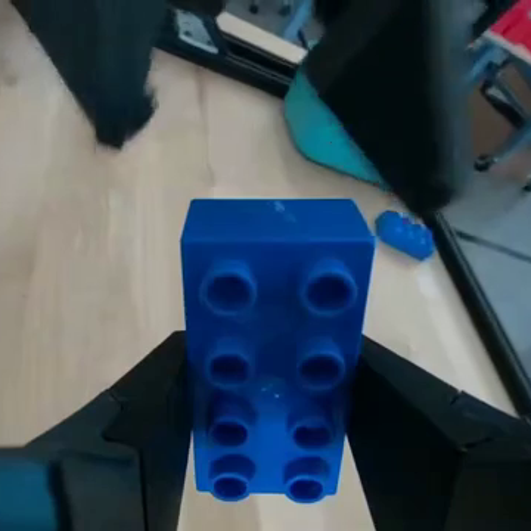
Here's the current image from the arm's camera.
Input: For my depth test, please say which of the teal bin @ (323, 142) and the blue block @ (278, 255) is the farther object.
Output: teal bin
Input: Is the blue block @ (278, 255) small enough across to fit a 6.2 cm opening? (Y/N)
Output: Y.
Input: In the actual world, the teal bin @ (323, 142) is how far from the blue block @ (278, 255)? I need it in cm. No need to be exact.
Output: 46
